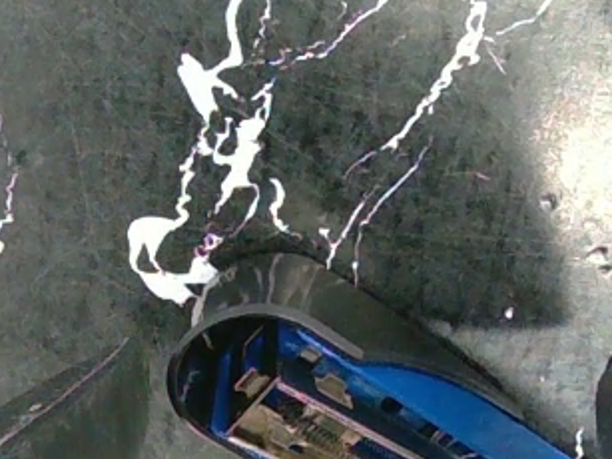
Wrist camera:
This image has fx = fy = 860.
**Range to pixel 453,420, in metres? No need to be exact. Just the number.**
0.14

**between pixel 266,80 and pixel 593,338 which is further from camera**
pixel 593,338

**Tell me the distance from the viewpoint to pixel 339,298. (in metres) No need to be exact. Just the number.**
0.14

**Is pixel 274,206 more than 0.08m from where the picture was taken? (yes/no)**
Yes

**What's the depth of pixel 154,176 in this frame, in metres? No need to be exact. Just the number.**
0.14

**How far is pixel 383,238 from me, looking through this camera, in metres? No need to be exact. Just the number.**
0.15

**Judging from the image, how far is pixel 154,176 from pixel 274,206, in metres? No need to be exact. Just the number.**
0.02

